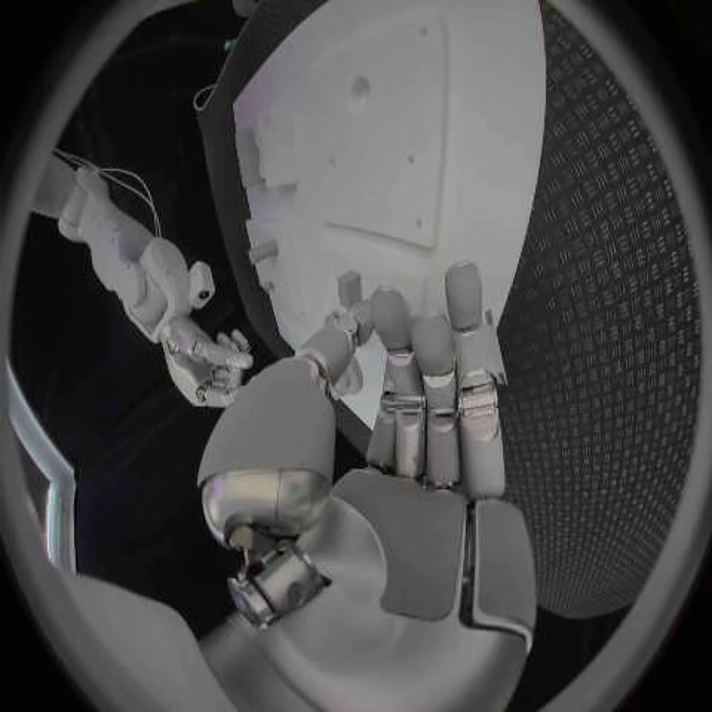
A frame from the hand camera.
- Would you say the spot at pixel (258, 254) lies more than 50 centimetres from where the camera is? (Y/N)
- N.
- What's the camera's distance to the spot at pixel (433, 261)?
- It's roughly 12.0 centimetres from the lens.
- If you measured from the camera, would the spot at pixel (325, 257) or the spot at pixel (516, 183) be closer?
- That would be the spot at pixel (516, 183).
